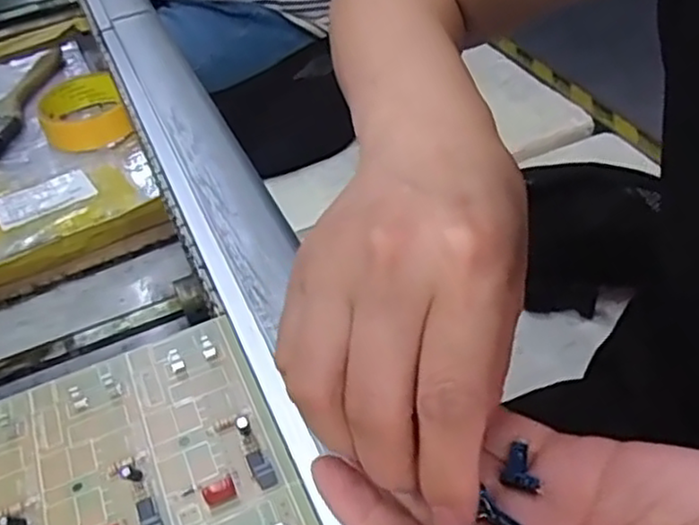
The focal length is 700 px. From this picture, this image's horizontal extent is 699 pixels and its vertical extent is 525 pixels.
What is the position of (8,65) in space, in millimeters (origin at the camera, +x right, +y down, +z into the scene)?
(-351, -203, 703)

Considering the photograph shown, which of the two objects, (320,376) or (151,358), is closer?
(320,376)

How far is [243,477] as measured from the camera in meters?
0.274

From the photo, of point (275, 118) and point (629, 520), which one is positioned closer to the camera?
point (629, 520)

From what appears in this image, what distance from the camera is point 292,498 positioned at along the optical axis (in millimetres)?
268

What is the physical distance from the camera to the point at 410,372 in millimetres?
191

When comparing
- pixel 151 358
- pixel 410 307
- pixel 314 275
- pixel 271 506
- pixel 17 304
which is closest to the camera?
pixel 410 307

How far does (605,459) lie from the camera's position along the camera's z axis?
21.5cm

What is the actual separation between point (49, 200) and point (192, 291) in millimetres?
180

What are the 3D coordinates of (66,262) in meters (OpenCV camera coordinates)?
(-0.211, 0.000, 0.514)

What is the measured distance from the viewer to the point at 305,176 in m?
0.797

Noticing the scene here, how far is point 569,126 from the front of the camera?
817 mm

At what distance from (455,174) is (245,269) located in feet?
0.502

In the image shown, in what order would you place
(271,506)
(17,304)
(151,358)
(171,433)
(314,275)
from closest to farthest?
(314,275) < (271,506) < (171,433) < (151,358) < (17,304)

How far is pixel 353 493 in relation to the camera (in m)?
0.221

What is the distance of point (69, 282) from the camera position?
0.508 meters

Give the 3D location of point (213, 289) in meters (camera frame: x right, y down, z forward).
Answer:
(-0.069, 0.014, 0.355)

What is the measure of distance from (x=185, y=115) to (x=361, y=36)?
0.516 feet

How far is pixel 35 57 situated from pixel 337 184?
345 mm

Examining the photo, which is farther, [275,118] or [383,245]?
[275,118]

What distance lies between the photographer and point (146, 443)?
28.9 cm

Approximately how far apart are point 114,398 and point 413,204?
175 mm

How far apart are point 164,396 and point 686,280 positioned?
0.216 metres
